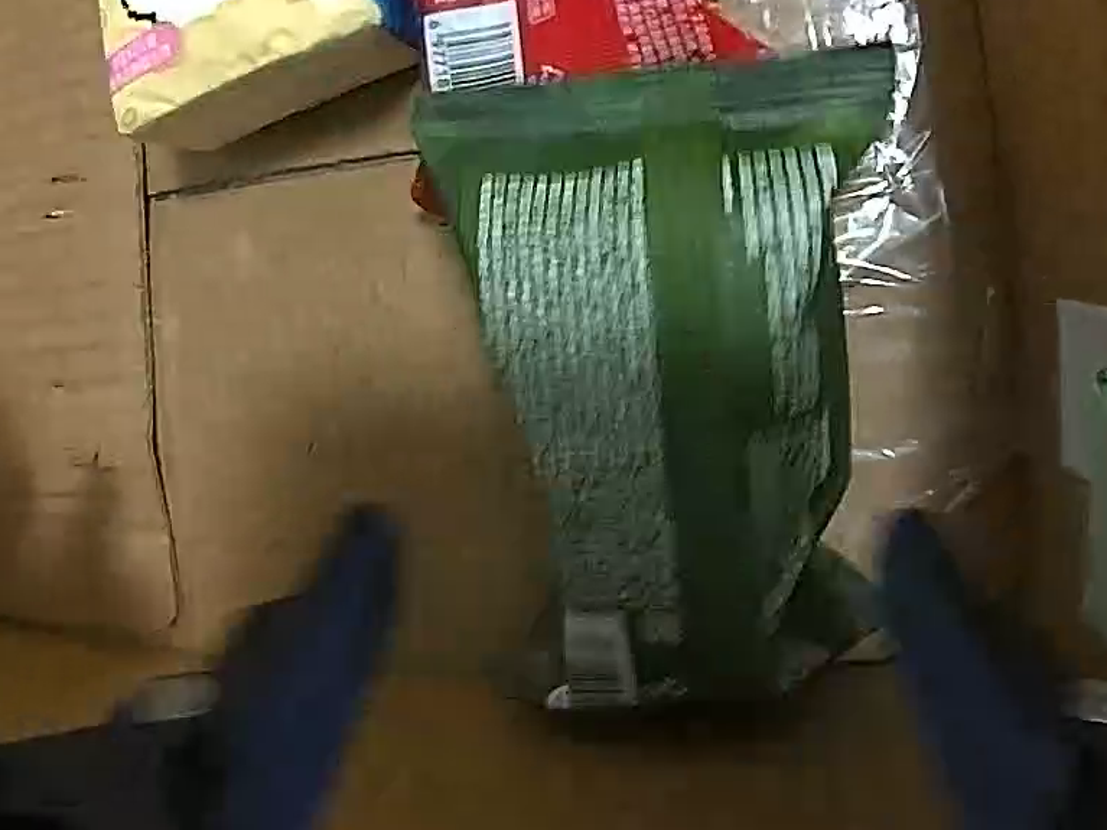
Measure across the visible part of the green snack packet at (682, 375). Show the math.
True span ≈ 10.3 cm
Endpoints: (650, 67), (717, 702)
Span in the image = √((717 − 650)² + (702 − 67)²) = 639 px
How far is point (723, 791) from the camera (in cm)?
13.5
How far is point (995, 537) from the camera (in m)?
0.166
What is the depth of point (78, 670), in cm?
18.1
